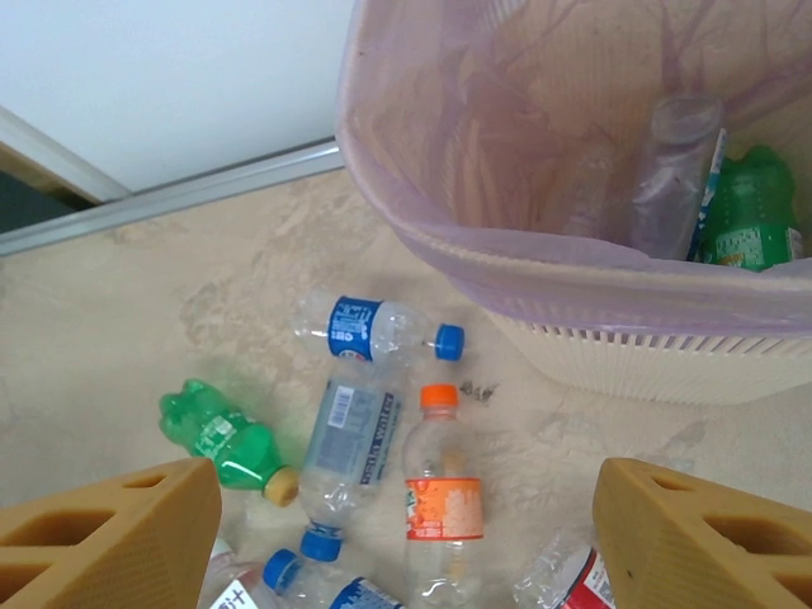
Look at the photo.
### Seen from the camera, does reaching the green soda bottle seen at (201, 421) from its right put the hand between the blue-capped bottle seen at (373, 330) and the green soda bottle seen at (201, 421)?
Yes

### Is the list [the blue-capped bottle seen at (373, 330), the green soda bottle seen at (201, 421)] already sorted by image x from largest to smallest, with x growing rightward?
Yes

